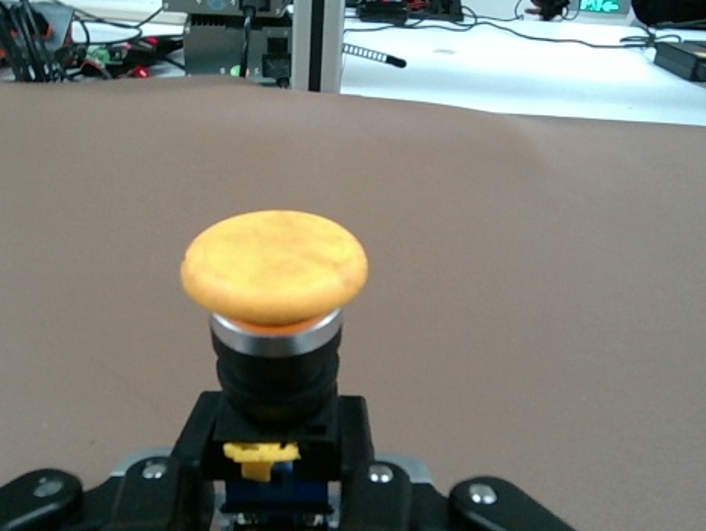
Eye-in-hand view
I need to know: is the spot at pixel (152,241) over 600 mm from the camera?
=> No.
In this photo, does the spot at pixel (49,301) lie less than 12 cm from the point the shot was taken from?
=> No.
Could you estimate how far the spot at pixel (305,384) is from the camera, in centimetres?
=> 12.2
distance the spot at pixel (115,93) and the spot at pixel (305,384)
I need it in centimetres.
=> 45.8
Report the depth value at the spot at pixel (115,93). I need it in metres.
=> 0.496
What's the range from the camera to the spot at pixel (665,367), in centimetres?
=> 24.0
